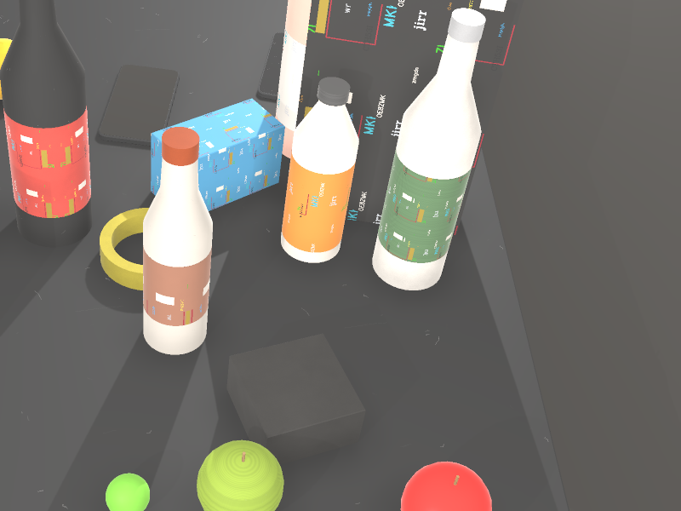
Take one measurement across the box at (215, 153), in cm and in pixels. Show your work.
Real span ~ 9.9 cm
Edge pixels: (202, 115), (232, 200)
Span in the image = sqrt((232 - 202)**2 + (200 - 115)**2) = 90 px
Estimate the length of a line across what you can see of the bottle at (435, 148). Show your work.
Real span ~ 7.4 cm
Edge pixels: (397, 140), (474, 157)
Span in the image = sqrt((474 - 397)**2 + (157 - 140)**2) = 79 px
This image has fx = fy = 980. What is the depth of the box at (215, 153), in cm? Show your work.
Distance from the camera = focal length * real span / span in the image = 980 * 9.9 / 90 = 107.8 cm
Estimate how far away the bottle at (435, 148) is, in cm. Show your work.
Distance from the camera = focal length * real span / span in the image = 980 * 7.4 / 79 = 91.8 cm
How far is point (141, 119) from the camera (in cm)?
117.3
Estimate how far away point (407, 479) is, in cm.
86.0
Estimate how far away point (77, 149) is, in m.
0.946
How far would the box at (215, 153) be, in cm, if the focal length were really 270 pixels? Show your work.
Distance from the camera = focal length * real span / span in the image = 270 * 9.9 / 90 = 29.7 cm
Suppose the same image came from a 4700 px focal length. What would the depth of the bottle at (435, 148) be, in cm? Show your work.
Distance from the camera = focal length * real span / span in the image = 4700 * 7.4 / 79 = 440.3 cm
